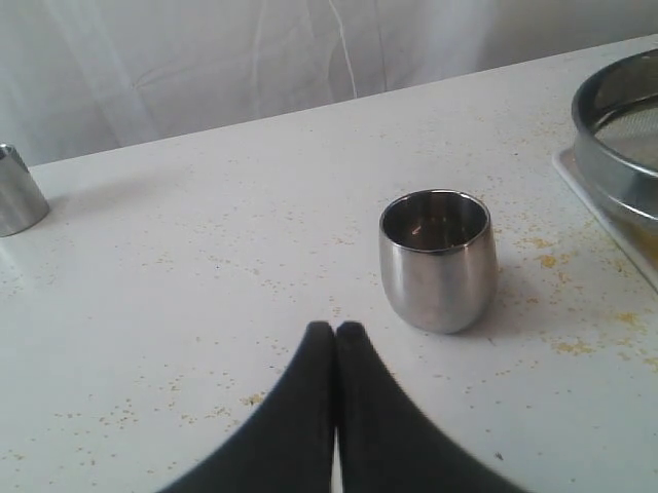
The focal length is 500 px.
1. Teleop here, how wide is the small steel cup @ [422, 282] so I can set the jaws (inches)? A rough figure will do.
3in
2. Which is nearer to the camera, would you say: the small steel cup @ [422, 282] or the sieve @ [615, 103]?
the small steel cup
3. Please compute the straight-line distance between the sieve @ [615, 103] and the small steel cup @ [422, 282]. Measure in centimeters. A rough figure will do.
31cm
